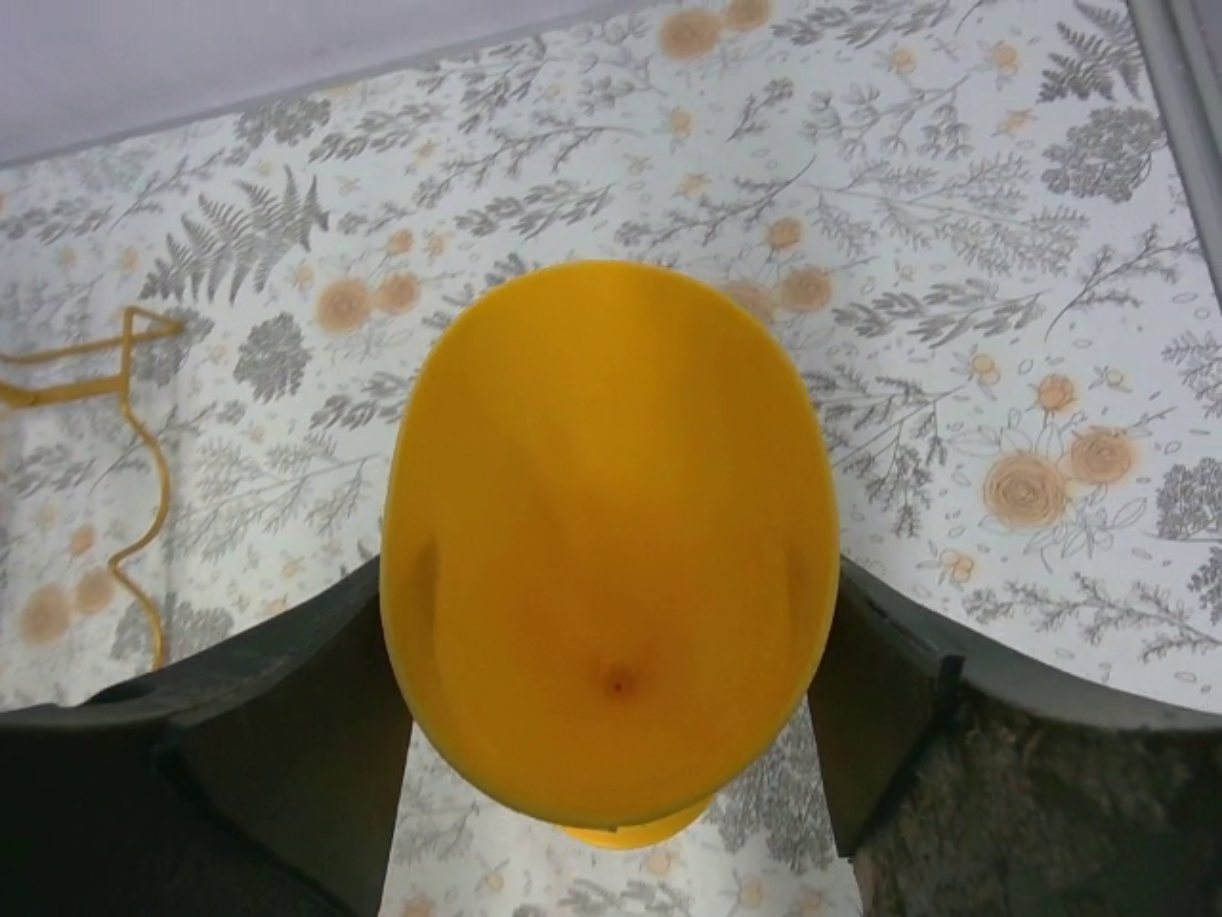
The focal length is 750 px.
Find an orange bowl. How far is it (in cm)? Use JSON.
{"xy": [613, 549], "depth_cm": 15.7}
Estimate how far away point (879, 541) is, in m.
0.394
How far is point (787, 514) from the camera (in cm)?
12.6
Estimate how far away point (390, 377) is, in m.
0.482
